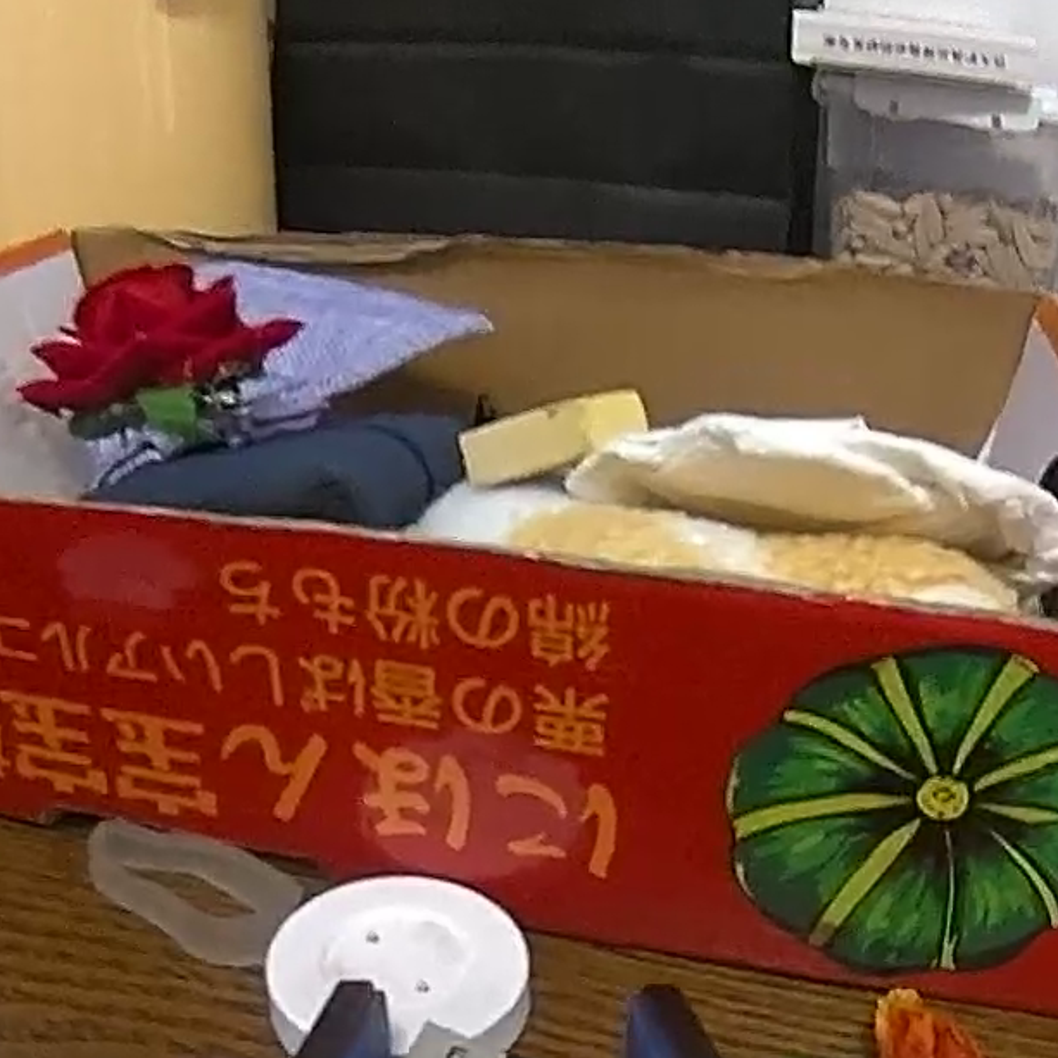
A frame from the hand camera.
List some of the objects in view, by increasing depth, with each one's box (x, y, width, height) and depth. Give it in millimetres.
white round plastic disc: [266, 877, 264, 178], 194 mm
yellow sponge: [461, 390, 188, 97], 242 mm
red rose: [19, 262, 281, 154], 254 mm

